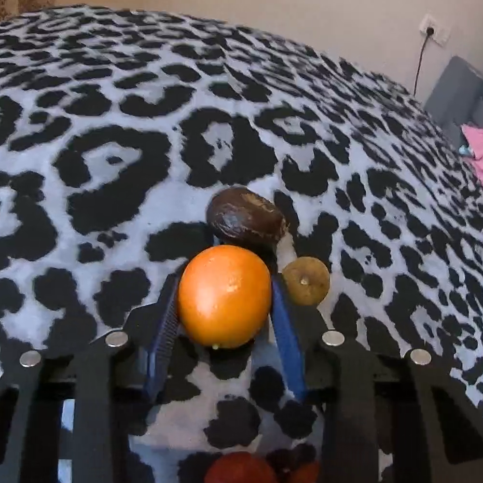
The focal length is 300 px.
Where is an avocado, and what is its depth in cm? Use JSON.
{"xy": [246, 217], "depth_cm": 13.5}
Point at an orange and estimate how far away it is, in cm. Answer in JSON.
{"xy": [224, 296], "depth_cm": 10.1}
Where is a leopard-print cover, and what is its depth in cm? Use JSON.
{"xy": [45, 158], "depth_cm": 15.2}
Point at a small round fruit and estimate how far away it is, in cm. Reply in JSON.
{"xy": [306, 280], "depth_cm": 12.9}
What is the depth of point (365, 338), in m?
0.138
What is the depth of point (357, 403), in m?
0.051
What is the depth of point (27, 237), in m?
0.122
